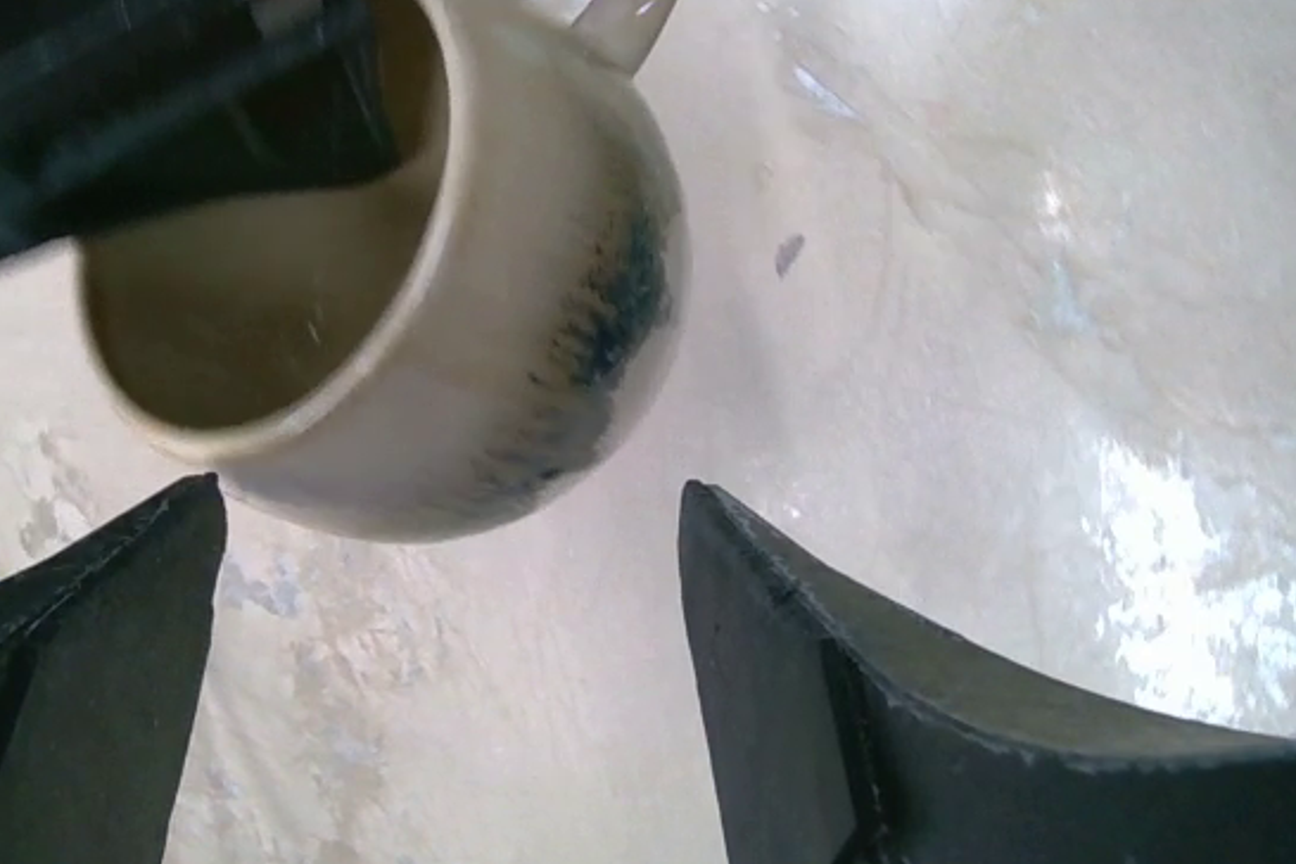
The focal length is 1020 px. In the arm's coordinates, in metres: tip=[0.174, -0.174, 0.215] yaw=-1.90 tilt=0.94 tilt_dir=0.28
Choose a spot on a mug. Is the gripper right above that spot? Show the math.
Mug: pixel (388, 342)
Spot straight below the gripper: (530, 479)
Error right in the image ~ -0.003 m
Error up in the image ~ 0.024 m
Image right, in the arm's axes = (cos(yaw), sin(yaw)) = (cos(-1.90), sin(-1.90)) = (-0.323, -0.946)
Image up, in the arm's axes = (-sin(yaw), cos(yaw)) = (0.946, -0.323)
Move = error right * image right + error up * image up = -0.003 * (-0.323, -0.946) + 0.024 * (0.946, -0.323) = (0.024, -0.005) m
Target = tip + move = (0.174, -0.174) + (0.024, -0.005) = (0.198, -0.179) m
Distance to move = sqrt(0.024**2 + (-0.005)**2) = 0.025 m
Lined up (within 0.02 m)? 0.025 >= 0.02, so no
